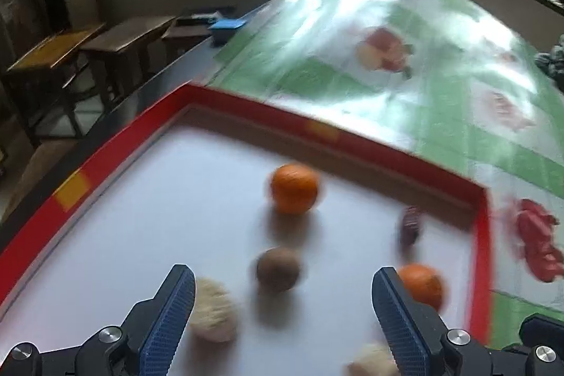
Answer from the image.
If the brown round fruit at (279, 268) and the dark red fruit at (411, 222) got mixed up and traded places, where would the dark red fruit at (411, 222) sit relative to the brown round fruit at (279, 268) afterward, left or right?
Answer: left
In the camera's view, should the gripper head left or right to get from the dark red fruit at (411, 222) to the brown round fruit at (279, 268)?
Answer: left
